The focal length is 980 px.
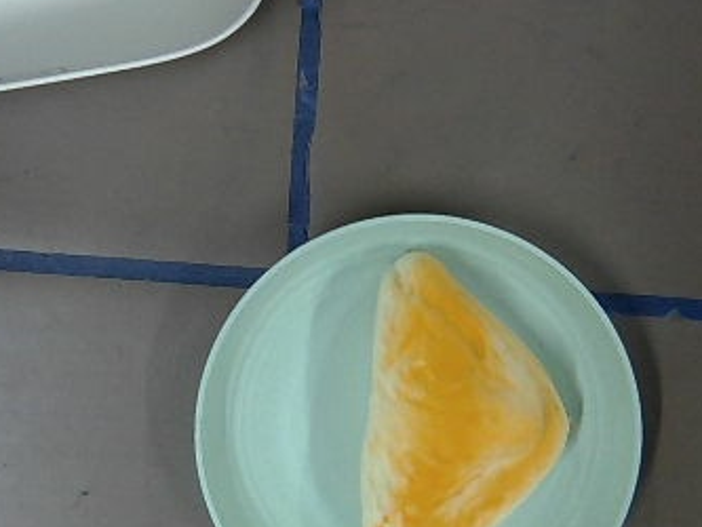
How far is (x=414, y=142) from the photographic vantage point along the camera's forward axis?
45.8cm

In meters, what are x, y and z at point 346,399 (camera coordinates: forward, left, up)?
(0.459, 0.002, -0.063)

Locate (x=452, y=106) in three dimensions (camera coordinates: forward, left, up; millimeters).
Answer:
(457, -46, 73)

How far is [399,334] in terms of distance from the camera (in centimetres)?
42.7

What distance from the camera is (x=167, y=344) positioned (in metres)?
0.46

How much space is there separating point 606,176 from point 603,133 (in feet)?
0.06

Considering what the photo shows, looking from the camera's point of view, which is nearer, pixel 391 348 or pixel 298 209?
pixel 391 348

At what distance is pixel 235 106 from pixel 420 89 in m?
0.09

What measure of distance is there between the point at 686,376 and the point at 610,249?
0.226ft

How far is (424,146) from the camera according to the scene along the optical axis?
0.46 meters

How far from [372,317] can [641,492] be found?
0.496 feet

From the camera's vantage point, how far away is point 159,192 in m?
0.46

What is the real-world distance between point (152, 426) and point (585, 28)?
27.4cm

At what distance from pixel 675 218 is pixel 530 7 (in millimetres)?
118

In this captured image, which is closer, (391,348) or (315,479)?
(391,348)

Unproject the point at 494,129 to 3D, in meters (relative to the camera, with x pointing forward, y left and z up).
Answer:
(0.458, -0.066, 0.062)

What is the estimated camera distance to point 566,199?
1.513ft

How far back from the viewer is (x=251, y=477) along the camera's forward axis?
45.8 cm

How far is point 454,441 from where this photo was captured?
419mm

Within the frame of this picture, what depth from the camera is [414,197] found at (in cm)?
45.9

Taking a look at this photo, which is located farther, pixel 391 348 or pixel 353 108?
pixel 353 108
